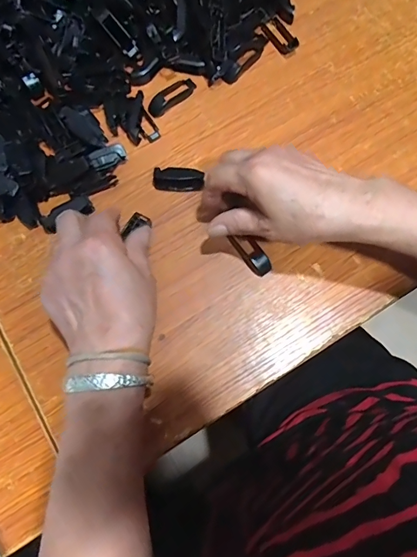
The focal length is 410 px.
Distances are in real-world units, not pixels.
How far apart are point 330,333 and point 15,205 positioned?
31.5cm

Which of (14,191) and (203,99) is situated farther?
(203,99)

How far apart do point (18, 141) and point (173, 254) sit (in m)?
0.177

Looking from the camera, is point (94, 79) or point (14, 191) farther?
point (94, 79)

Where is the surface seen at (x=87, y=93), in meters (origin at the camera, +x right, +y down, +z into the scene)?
(-0.123, -0.187, 0.414)

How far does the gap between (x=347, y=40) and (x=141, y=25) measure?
0.223 metres

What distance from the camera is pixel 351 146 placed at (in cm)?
41.3

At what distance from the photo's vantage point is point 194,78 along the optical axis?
43.8 cm

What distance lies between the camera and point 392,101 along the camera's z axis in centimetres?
42.4

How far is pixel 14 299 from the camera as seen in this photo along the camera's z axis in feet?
1.249

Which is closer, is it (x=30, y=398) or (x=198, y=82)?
(x=30, y=398)

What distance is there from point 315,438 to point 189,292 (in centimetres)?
17.1

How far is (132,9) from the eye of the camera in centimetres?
40.6

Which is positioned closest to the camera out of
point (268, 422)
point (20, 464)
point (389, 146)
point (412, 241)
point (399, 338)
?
point (412, 241)

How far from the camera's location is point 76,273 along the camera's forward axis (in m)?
0.292

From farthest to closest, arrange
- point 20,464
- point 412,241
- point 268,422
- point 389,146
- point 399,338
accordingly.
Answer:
point 399,338, point 268,422, point 389,146, point 20,464, point 412,241

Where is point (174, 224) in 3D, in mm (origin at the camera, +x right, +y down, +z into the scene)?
(-33, -52, 399)

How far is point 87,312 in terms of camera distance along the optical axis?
28.6 centimetres

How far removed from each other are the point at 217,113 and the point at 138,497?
1.176 feet

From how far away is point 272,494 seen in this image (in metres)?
0.335

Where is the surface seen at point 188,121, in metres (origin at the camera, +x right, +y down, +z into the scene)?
(-0.020, -0.162, 0.424)

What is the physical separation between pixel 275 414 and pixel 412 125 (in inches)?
13.57

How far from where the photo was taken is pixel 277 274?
0.382 meters
